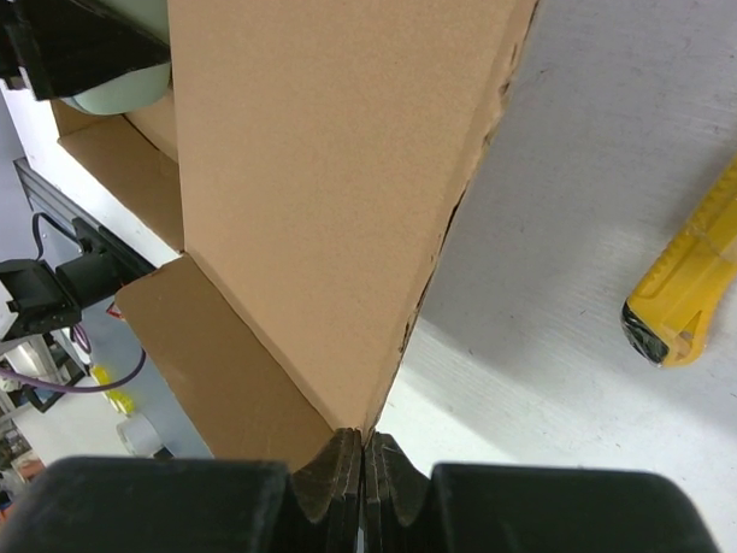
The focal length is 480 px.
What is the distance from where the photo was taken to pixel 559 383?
24.6 cm

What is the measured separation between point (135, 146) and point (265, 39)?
279 millimetres

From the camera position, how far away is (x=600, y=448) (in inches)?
9.80

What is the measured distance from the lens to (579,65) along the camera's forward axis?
0.560 feet

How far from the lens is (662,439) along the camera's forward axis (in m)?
0.22

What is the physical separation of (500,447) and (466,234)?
0.483 ft

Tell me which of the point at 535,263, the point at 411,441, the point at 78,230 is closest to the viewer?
the point at 535,263

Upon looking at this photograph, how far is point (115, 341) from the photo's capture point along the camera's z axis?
811 mm

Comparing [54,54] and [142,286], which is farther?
[142,286]

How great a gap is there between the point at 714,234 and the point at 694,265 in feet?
0.04

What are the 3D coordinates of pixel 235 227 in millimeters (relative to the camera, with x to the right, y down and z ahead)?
(-74, -27, 262)

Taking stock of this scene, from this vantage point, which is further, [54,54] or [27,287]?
[27,287]

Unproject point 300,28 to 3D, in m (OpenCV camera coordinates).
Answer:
(-0.024, -0.088, 0.168)

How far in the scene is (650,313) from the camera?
189mm

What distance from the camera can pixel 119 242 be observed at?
57.1cm

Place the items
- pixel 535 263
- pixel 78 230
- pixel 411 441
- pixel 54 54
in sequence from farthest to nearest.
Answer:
pixel 78 230, pixel 411 441, pixel 54 54, pixel 535 263

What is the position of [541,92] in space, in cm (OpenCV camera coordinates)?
(6.7, -7.1, 18.3)

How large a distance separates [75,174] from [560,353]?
23.15 inches

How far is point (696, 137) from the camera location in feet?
0.52

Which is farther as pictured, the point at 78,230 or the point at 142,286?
the point at 78,230

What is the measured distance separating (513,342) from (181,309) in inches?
7.99

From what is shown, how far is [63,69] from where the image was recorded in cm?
26.5

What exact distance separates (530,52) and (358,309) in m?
0.12
